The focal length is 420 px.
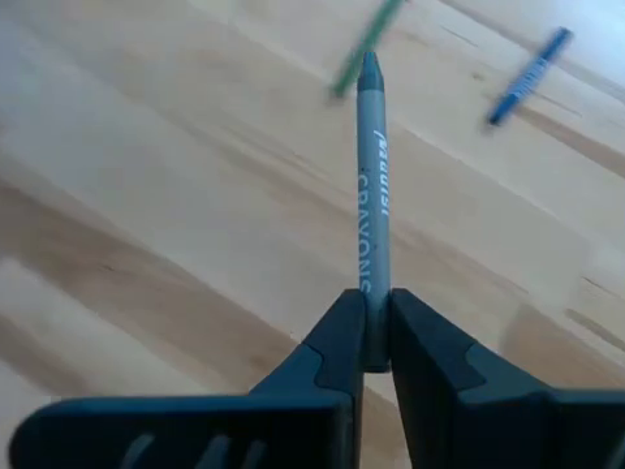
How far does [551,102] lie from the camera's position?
0.243 meters

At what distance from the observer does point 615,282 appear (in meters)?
0.220

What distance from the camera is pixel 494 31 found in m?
0.254

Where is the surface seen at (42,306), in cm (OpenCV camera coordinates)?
(-13.9, 3.7, 22.6)

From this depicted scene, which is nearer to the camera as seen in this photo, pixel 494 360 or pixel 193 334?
pixel 494 360

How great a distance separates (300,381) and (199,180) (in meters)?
0.193

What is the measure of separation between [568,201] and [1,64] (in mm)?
337

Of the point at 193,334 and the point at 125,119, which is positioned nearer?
the point at 193,334

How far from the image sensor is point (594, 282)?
8.69 inches

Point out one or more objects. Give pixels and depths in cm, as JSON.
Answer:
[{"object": "grey crayon", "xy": [370, 170], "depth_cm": 10.1}]

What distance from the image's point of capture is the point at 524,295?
220mm

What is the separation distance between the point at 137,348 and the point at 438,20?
256 millimetres

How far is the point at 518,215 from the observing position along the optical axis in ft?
0.752

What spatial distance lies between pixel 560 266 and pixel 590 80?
119 mm

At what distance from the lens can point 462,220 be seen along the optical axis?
0.230m

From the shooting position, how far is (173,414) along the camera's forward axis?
35mm

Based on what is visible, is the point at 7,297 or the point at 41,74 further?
the point at 41,74

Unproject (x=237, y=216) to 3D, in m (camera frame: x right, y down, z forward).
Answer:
(-0.040, -0.010, 0.233)
